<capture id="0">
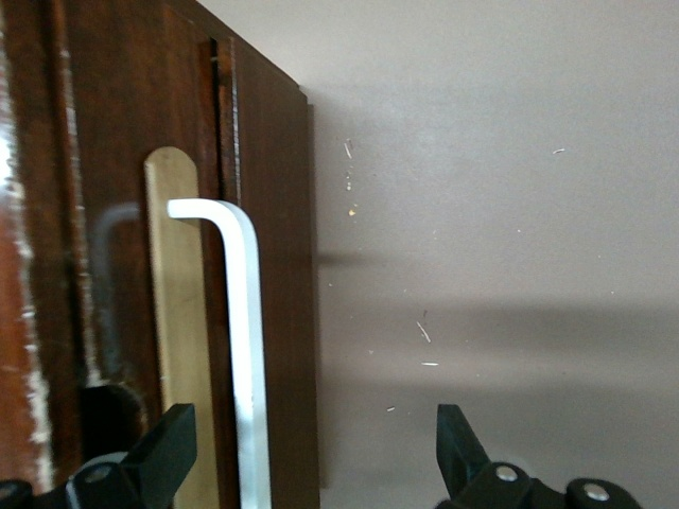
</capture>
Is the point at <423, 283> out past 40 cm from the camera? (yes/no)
no
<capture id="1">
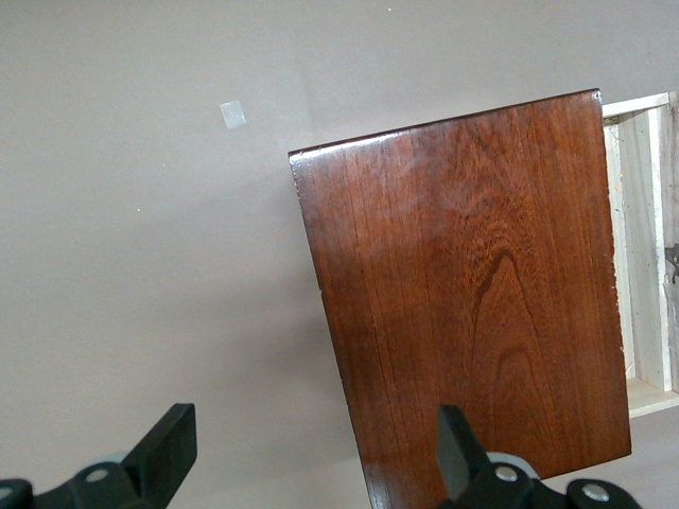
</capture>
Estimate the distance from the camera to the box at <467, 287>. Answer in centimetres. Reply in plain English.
Roughly 34.7 cm.
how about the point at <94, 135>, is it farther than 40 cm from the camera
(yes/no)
yes
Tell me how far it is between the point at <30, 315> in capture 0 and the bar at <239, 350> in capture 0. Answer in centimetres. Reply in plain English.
~6.6 cm
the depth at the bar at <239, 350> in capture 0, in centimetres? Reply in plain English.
Looks like 15.5 cm.
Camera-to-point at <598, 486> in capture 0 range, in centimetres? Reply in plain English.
The camera is 9.5 cm from the point at <598, 486> in capture 0.
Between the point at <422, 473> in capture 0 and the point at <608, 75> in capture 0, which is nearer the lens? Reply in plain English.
The nearer one is the point at <608, 75> in capture 0.
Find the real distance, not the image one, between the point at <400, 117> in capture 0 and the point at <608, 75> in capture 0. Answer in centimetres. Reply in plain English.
It's about 12.6 cm.
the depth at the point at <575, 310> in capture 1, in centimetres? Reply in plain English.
I'd estimate 36.1 cm.
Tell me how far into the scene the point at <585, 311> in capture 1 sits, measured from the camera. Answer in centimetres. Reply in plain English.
That's 36.2 cm.
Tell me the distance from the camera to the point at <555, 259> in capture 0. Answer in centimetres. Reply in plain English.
It's about 26.4 cm away.
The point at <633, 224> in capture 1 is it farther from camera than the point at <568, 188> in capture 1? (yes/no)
yes
